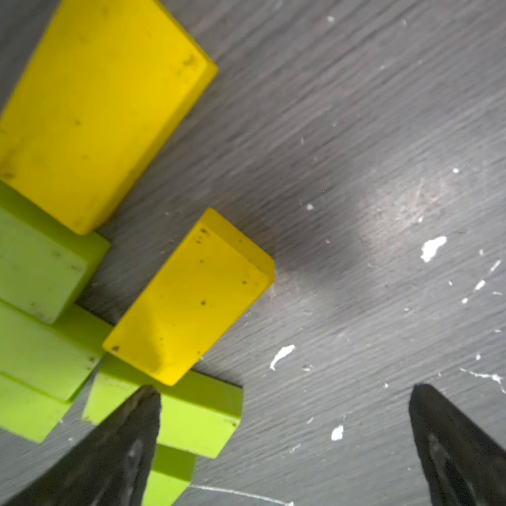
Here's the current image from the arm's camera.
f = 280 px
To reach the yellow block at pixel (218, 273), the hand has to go left.
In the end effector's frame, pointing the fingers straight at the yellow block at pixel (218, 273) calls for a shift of 1.9 cm to the left and 4.0 cm up.
